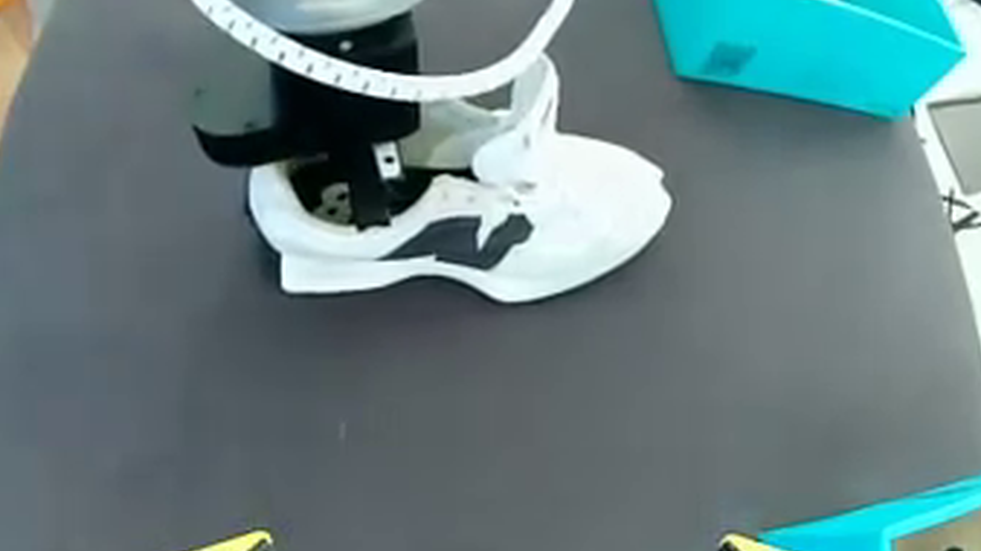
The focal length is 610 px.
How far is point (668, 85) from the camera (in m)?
0.524
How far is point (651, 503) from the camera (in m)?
0.409
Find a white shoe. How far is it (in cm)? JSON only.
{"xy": [549, 213], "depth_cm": 38.5}
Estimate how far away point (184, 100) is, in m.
0.447
